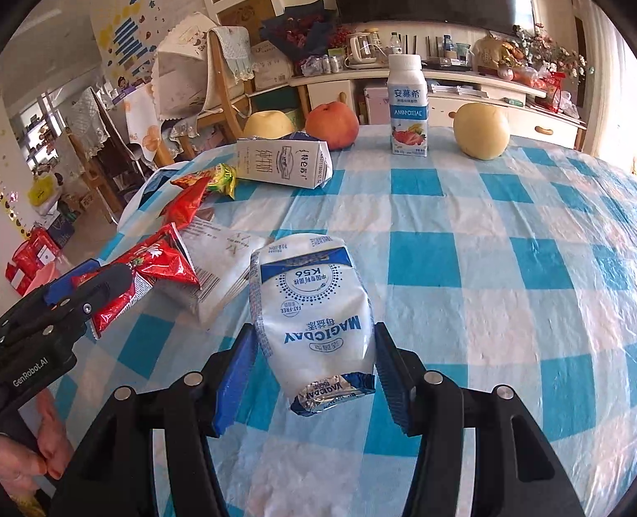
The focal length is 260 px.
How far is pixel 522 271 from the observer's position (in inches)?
6.19

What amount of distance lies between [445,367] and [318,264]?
0.324 ft

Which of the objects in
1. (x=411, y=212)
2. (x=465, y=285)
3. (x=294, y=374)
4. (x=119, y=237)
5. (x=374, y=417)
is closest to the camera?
(x=294, y=374)

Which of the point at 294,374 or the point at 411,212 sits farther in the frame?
the point at 411,212

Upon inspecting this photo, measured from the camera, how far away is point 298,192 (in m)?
0.288

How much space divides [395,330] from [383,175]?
0.193 metres

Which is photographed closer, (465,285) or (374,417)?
(374,417)

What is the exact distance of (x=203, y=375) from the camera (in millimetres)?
71

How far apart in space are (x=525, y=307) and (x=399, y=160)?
23.3cm

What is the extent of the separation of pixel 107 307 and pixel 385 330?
0.153 metres

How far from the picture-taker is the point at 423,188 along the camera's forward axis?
25.2 cm

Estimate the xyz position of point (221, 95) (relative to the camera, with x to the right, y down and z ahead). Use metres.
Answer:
(-0.519, -0.879, 1.095)

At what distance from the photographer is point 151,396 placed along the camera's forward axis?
6.3cm

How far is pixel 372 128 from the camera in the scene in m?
0.388

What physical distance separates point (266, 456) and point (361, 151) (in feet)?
1.178

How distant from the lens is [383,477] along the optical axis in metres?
0.094

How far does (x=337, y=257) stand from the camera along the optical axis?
0.439 ft

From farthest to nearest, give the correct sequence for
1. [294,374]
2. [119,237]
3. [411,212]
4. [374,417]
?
[119,237] > [411,212] > [374,417] > [294,374]

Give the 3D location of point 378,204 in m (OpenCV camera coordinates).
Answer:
(0.060, -0.054, 0.246)

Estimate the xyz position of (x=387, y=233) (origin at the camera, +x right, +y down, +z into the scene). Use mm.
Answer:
(60, -22, 215)

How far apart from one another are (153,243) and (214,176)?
0.158 meters

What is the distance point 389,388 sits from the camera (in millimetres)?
87

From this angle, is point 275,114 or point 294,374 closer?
point 294,374
